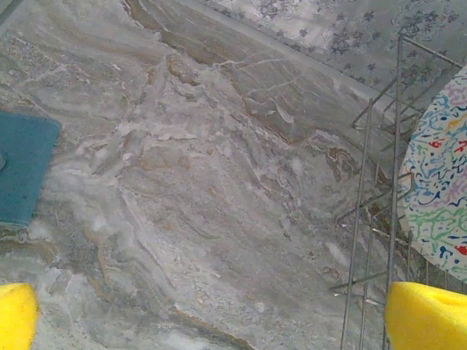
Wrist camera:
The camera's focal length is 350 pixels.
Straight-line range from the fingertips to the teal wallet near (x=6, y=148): 29.3 cm.
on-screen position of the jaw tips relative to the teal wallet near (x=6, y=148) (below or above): Below.
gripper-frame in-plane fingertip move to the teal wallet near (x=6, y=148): Left 18.5 cm, down 4.5 cm.
